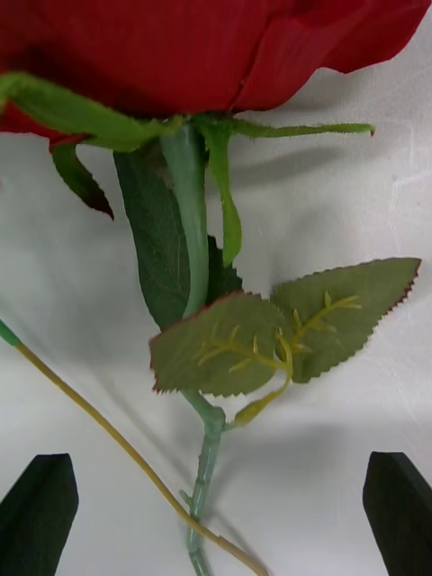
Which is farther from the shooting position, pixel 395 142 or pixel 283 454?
pixel 283 454

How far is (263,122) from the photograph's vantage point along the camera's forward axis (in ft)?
0.31

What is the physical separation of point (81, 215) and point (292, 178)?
6.9cm

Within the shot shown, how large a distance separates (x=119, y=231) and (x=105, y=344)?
0.151ft

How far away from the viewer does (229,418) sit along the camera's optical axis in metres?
0.14

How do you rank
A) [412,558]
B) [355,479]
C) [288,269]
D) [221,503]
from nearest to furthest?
[412,558]
[288,269]
[355,479]
[221,503]

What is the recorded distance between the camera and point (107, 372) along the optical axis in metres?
0.14

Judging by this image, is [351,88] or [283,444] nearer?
[351,88]

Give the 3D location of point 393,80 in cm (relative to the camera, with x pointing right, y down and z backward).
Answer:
(4.3, -5.0, -8.3)

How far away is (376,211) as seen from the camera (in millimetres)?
95

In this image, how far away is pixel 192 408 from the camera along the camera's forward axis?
0.14m

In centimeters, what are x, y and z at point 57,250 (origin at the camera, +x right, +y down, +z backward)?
(-5.5, -1.4, -12.6)

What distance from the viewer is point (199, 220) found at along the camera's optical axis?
7.6cm

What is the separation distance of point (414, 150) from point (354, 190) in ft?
0.05

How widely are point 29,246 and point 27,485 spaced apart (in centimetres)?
8.1

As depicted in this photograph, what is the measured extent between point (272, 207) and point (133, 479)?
0.14 metres

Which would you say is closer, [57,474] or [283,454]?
[57,474]

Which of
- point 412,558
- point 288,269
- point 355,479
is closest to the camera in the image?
point 412,558

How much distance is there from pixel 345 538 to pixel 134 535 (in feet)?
0.34

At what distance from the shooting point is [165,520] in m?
0.17

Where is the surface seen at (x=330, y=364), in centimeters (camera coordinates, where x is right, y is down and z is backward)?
(3.7, 2.3, -10.9)

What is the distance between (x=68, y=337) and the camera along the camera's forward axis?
140 millimetres

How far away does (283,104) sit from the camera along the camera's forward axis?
9.1 centimetres
